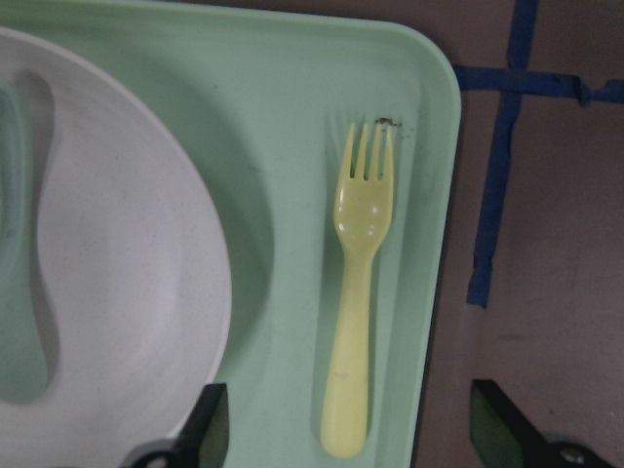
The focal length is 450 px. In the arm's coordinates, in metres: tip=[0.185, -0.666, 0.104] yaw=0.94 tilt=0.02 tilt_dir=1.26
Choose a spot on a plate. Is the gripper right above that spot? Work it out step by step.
Plate: at (133, 288)
Going straight down, the gripper lands at: (331, 314)
Gap right in the picture ≈ -0.111 m
Gap up in the picture ≈ 0.020 m
Picture right, in the arm's axes = (cos(yaw), sin(yaw)) = (cos(0.94), sin(0.94)) = (0.590, 0.808)
Picture up, in the arm's axes = (-sin(yaw), cos(yaw)) = (-0.808, 0.590)
Move = gap right × picture right + gap up × picture up = -0.111 × (0.590, 0.808) + 0.020 × (-0.808, 0.590) = (-0.082, -0.078) m
New position = tip + move = (0.185, -0.666) + (-0.082, -0.078) = (0.103, -0.744) m
Length of the move = √((-0.082)² + (-0.078)²) = 0.113 m
Lined up (within 0.02 m)? 0.113 ≥ 0.02, so no
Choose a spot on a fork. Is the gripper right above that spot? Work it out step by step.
Fork: at (363, 205)
Going straight down, the gripper lands at: (331, 314)
Gap right in the picture ≈ 0.016 m
Gap up in the picture ≈ 0.064 m
Picture right, in the arm's axes = (cos(yaw), sin(yaw)) = (cos(0.94), sin(0.94)) = (0.590, 0.808)
Picture up, in the arm's axes = (-sin(yaw), cos(yaw)) = (-0.808, 0.590)
Move = gap right × picture right + gap up × picture up = 0.016 × (0.590, 0.808) + 0.064 × (-0.808, 0.590) = (-0.042, 0.051) m
New position = tip + move = (0.185, -0.666) + (-0.042, 0.051) = (0.143, -0.615) m
Length of the move = √((-0.042)² + 0.051²) = 0.066 m
Lined up (within 0.02 m)? 0.066 ≥ 0.02, so no
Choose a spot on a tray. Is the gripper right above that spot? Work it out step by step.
Tray: at (258, 92)
Going straight down, the gripper lands at: (331, 314)
Gap right in the picture ≈ -0.037 m
Gap up in the picture ≈ 0.125 m
Picture right, in the arm's axes = (cos(yaw), sin(yaw)) = (cos(0.94), sin(0.94)) = (0.590, 0.808)
Picture up, in the arm's axes = (-sin(yaw), cos(yaw)) = (-0.808, 0.590)
Move = gap right × picture right + gap up × picture up = -0.037 × (0.590, 0.808) + 0.125 × (-0.808, 0.590) = (-0.123, 0.044) m
New position = tip + move = (0.185, -0.666) + (-0.123, 0.044) = (0.062, -0.622) m
Length of the move = √((-0.123)² + 0.044²) = 0.131 m
Lined up (within 0.02 m)? 0.131 ≥ 0.02, so no
